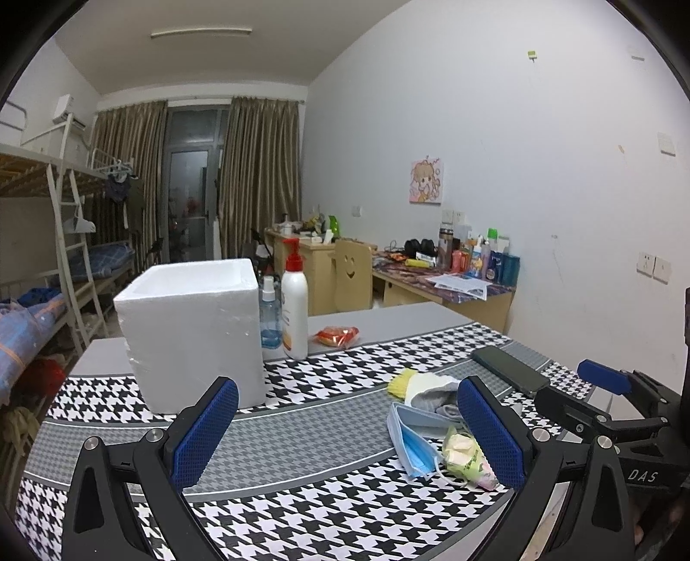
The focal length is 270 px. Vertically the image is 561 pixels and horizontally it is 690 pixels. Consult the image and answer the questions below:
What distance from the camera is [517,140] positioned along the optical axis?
3.101 ft

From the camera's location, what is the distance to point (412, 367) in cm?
43.5

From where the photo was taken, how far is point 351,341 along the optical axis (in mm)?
485

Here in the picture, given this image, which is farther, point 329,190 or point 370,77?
point 329,190

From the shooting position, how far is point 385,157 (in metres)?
1.896

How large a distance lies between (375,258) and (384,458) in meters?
1.259

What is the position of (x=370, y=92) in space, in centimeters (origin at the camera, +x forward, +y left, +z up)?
(191.4, -21.6, 194.2)

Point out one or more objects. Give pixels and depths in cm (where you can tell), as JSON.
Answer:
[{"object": "blue mask", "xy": [409, 440]}, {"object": "white foam box", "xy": [193, 327], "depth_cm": 25.0}]

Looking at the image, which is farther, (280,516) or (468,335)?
(468,335)

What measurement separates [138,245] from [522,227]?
4090mm

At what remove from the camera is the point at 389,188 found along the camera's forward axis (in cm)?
191.5

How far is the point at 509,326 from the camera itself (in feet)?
3.838

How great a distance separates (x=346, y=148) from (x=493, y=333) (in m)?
2.489

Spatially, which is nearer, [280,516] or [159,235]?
[280,516]

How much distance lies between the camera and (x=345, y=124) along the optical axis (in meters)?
2.369

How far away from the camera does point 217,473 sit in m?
0.205

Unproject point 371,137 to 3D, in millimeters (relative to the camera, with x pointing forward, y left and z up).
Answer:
(2014, -215, 1430)

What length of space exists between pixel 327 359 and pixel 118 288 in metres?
3.296
